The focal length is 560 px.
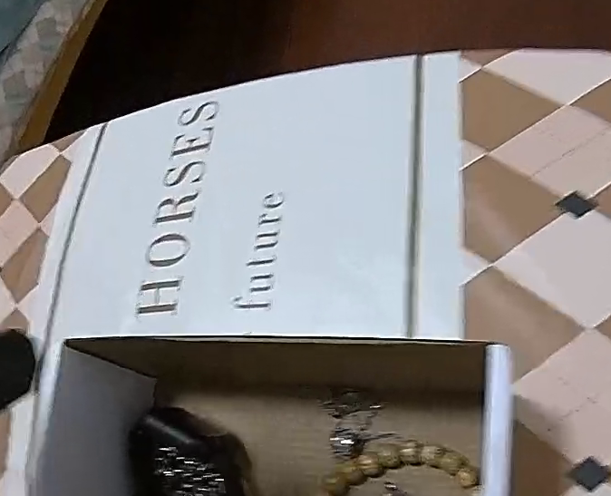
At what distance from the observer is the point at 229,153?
325 mm

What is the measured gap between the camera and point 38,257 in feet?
1.18

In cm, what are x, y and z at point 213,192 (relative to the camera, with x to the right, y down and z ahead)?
(-5.2, -3.2, 31.6)

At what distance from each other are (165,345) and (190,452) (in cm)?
4.9

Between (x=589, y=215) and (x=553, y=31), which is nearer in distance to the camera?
(x=589, y=215)

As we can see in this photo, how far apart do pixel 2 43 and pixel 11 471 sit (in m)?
0.45

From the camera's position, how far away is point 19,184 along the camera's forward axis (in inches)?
16.16

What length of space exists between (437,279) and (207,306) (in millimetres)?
117

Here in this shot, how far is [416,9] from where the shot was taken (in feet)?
3.18

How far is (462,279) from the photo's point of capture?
0.24m

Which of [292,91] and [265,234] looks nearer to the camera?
[265,234]

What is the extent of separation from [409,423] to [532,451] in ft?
0.17

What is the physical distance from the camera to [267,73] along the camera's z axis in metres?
1.02

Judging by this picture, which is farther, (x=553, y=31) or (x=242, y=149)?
(x=553, y=31)

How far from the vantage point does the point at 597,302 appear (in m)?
0.21

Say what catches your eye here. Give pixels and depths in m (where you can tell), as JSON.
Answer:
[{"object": "wooden bead bracelet", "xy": [349, 485]}, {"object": "open cardboard box", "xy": [486, 454]}, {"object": "black pouch", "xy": [195, 485], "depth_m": 0.233}]

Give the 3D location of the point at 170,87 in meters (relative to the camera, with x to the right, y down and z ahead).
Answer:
(-0.284, -0.341, 1.117)

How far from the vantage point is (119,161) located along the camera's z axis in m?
0.36
